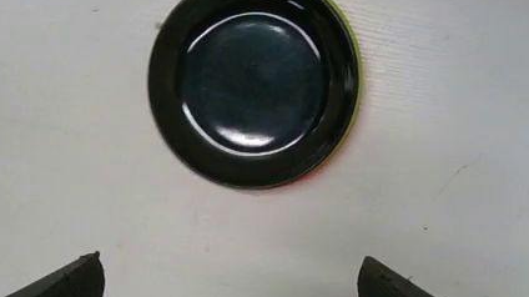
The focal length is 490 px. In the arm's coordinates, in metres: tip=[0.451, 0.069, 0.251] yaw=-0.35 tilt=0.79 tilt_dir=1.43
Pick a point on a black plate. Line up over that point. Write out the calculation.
Black plate: at (253, 80)
Spot straight below the gripper: (304, 200)
Offset right in the picture ≈ -0.036 m
Offset up in the picture ≈ 0.088 m
Picture right, in the arm's axes = (cos(yaw), sin(yaw)) = (cos(-0.35), sin(-0.35)) = (0.939, -0.343)
Picture up, in the arm's axes = (-sin(yaw), cos(yaw)) = (0.343, 0.939)
Move = offset right · picture right + offset up · picture up = -0.036 · (0.939, -0.343) + 0.088 · (0.343, 0.939) = (-0.004, 0.095) m
Goal = tip + move = (0.451, 0.069) + (-0.004, 0.095) = (0.447, 0.164) m
Length of the move = √((-0.004)² + 0.095²) = 0.095 m
Lined up to begin with (within 0.02 m)? 0.095 ≥ 0.02, so no
